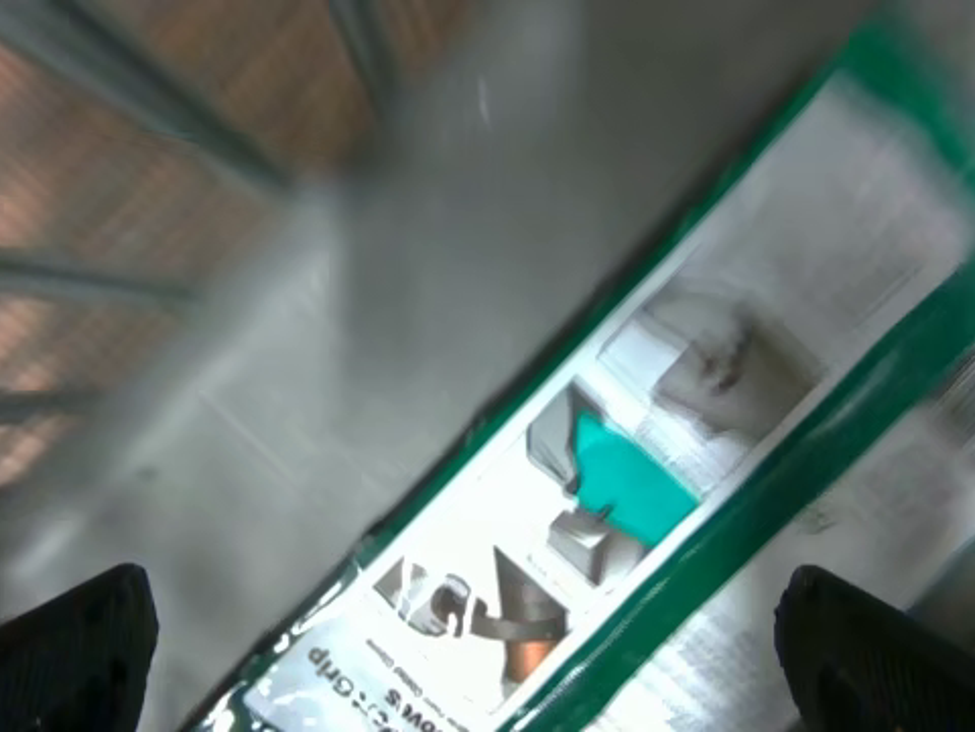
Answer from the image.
### depth of the green packet
Measure in metres.
around 0.188 meters

### Which side of the fingers is the green packet on, and how far over? Measure in metres.
right by 0.104 meters

